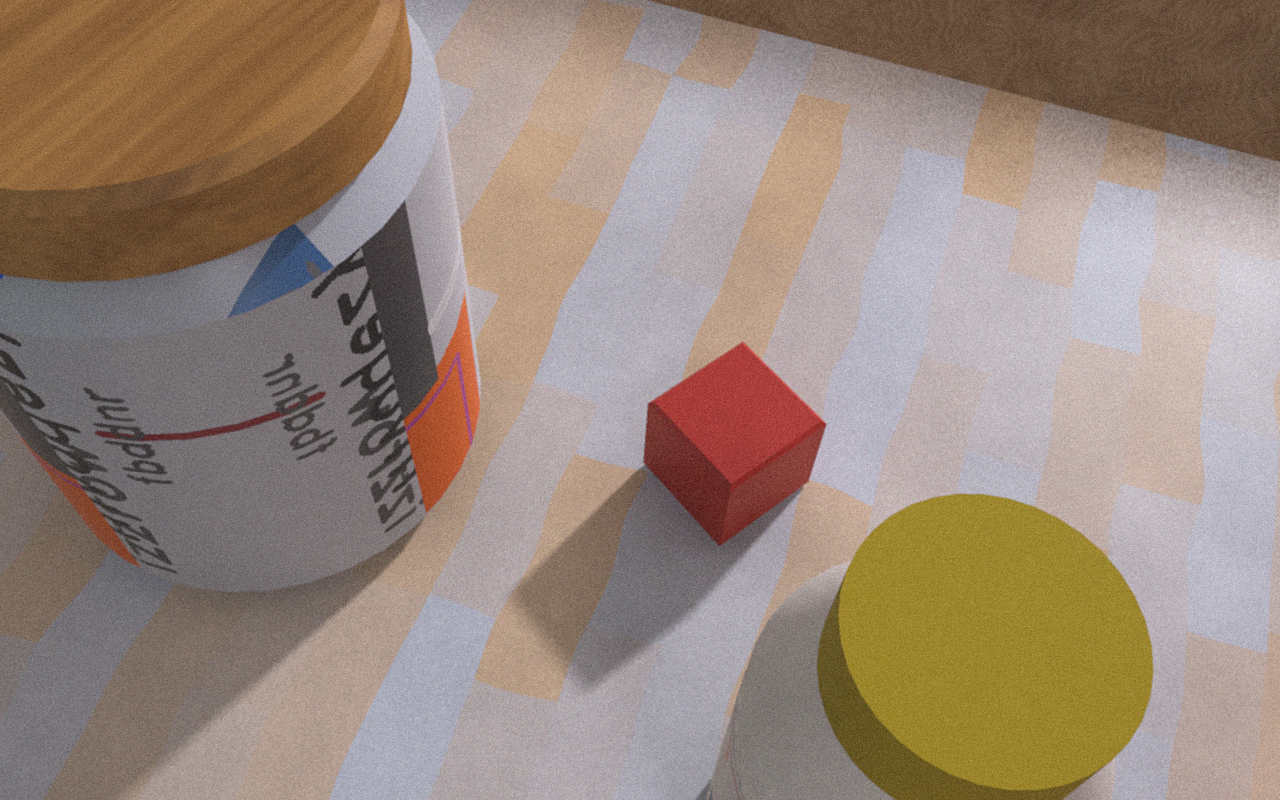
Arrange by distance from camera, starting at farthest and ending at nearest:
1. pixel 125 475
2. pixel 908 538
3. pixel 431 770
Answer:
1. pixel 431 770
2. pixel 125 475
3. pixel 908 538

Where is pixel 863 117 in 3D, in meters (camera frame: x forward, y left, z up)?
(0.278, -0.052, 0.066)

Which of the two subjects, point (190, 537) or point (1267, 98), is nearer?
point (190, 537)

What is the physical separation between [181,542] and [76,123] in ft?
0.251

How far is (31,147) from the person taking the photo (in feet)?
0.427

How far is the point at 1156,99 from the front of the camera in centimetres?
54.2

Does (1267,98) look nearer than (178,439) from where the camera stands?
No

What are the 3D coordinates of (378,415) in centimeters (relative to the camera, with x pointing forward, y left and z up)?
(17.7, 3.9, -0.2)

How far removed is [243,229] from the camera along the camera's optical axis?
138 millimetres

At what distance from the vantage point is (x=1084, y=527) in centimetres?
22.1

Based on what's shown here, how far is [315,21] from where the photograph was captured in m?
0.143

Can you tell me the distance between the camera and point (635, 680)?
20.2cm

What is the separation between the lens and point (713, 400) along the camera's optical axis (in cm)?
20.7

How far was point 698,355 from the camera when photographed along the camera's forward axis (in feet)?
0.785

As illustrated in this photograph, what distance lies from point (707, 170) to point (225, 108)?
0.148 m

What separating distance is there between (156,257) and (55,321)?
0.054 feet

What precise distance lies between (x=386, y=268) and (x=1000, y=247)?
0.151m
